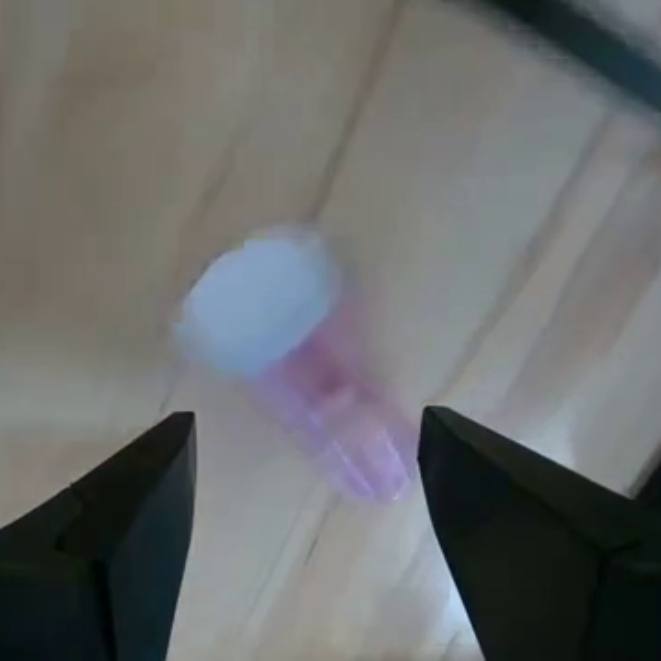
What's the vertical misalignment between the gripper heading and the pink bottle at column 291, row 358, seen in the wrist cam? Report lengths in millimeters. up by 5 mm
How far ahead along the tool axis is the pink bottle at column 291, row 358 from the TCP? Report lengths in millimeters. 23 mm
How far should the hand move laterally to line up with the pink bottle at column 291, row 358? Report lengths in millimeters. left by 2 mm
